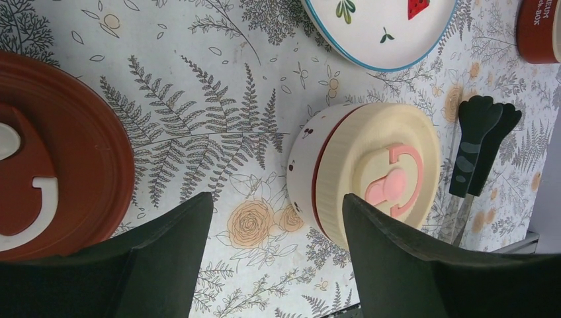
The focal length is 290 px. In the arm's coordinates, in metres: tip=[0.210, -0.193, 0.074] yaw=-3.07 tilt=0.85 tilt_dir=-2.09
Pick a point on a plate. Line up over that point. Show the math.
Plate: pixel (69, 115)
Going straight down, the gripper lands at: (228, 171)
Offset right in the image ≈ -0.088 m
Offset up in the image ≈ 0.042 m
Image right, in the arm's axes = (cos(yaw), sin(yaw)) = (cos(-3.07), sin(-3.07)) = (-0.997, -0.072)
Image up, in the arm's axes = (-sin(yaw), cos(yaw)) = (0.072, -0.997)
Move = offset right · image right + offset up · image up = -0.088 · (-0.997, -0.072) + 0.042 · (0.072, -0.997) = (0.091, -0.036) m
New position = tip + move = (0.210, -0.193) + (0.091, -0.036) = (0.301, -0.229) m
Length of the move = √(0.091² + (-0.036)²) = 0.098 m
Lined up already (within 0.02 m)? 0.098 ≥ 0.02, so no
